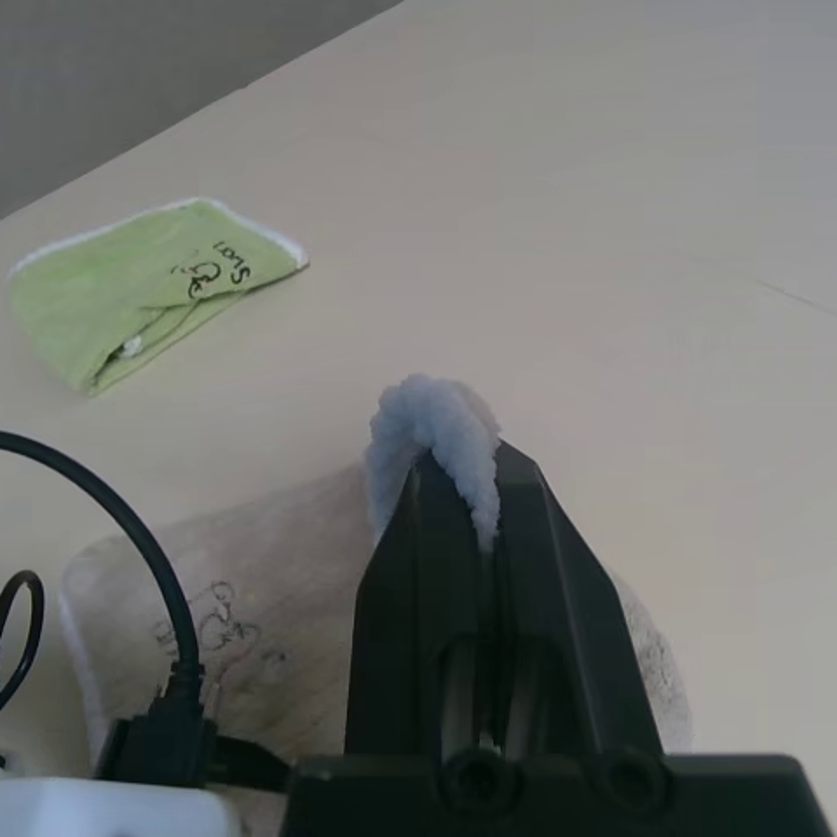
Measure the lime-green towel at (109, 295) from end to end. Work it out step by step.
Actual span ≈ 16.3 cm
Edge pixels: (34, 342), (239, 216)
Apparent span = sqrt((239 - 34)^2 + (342 - 216)^2) = 241 px
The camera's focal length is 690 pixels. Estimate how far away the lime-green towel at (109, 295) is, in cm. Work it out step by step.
Distance from the camera = focal length * actual span / apparent span = 690 * 16.3 / 241 = 46.7 cm
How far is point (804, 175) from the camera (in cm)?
44.3
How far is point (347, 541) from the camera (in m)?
0.339
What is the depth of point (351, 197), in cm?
53.1
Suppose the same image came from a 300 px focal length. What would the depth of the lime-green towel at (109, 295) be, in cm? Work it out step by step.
Distance from the camera = focal length * actual span / apparent span = 300 * 16.3 / 241 = 20.3 cm
